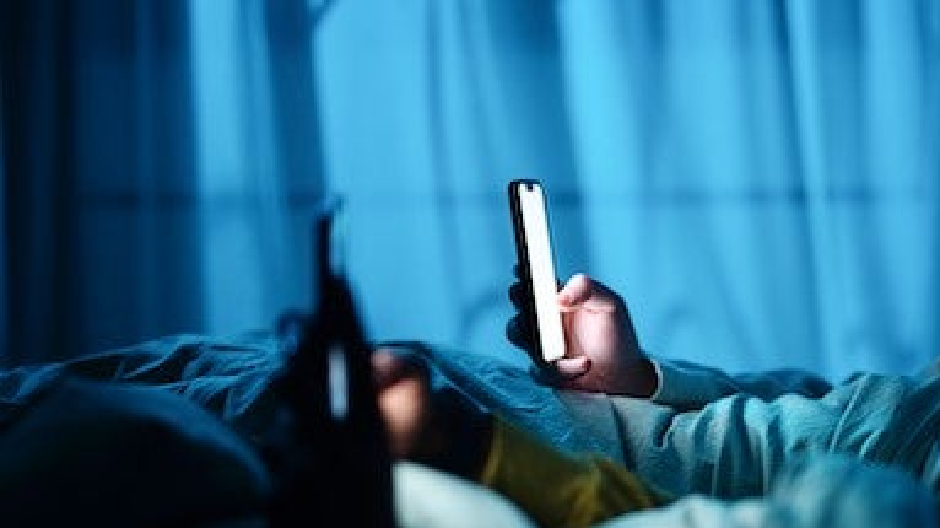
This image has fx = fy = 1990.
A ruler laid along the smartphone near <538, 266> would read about 0.14 m.
